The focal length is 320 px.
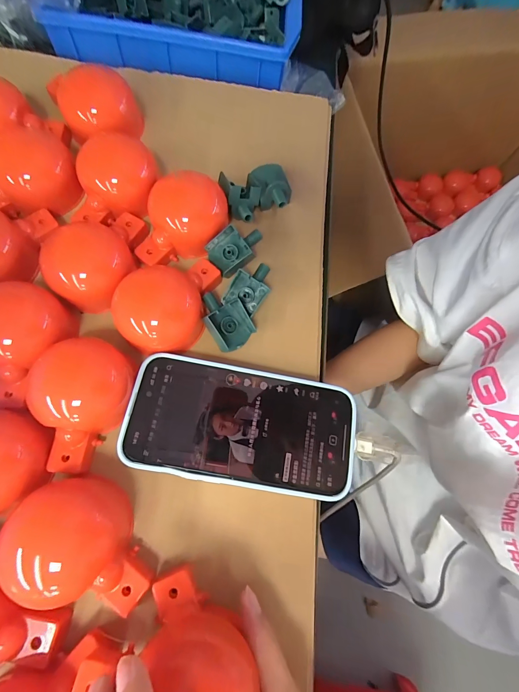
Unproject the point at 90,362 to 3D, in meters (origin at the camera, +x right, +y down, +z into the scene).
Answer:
(-0.109, 0.010, 0.204)

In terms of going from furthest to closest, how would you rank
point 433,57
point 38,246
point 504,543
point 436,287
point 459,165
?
point 459,165 > point 433,57 > point 436,287 > point 38,246 > point 504,543

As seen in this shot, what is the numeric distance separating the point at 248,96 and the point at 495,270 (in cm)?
27.9

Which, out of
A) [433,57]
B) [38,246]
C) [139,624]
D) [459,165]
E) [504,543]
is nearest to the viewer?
[139,624]

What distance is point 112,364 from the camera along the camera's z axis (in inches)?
8.17

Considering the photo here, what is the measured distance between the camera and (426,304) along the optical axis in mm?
311

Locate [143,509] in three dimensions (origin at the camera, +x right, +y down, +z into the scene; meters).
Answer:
(-0.074, 0.104, 0.200)

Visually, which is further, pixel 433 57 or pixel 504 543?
pixel 433 57

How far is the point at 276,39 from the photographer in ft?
1.007

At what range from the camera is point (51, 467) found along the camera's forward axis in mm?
191

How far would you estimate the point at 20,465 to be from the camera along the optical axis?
0.187m

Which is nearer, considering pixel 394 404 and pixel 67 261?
pixel 67 261

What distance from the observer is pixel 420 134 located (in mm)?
665

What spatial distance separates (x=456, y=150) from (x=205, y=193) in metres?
0.754

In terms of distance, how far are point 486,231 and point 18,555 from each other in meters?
0.375

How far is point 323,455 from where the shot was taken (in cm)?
20.9

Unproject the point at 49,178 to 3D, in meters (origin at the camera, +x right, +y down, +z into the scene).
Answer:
(-0.162, -0.129, 0.244)

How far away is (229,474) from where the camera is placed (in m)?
0.198

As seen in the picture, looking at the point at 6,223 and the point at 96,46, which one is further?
the point at 96,46

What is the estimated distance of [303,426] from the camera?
213 millimetres

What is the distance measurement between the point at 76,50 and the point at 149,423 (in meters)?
0.374

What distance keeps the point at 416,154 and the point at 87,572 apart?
0.895 meters

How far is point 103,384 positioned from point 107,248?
9.9 centimetres
